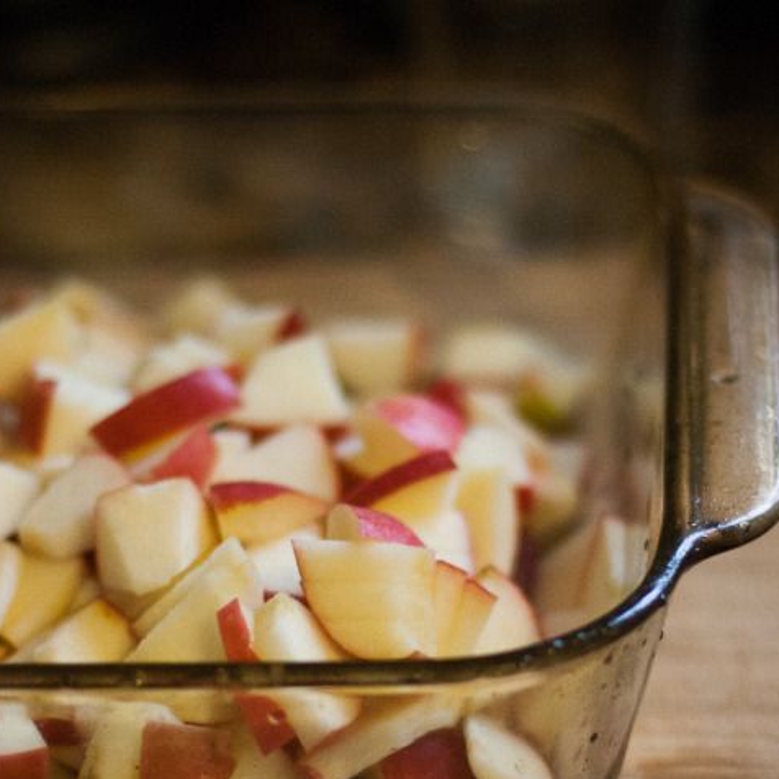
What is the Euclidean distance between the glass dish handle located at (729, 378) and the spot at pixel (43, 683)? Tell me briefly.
Around 17.1 cm.
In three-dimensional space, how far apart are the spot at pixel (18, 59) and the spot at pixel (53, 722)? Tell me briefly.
I'd say 39.9 cm.
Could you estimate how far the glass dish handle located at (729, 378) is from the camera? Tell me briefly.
About 53.1 cm from the camera.
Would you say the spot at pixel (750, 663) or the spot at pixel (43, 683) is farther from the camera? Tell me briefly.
The spot at pixel (750, 663) is deeper.
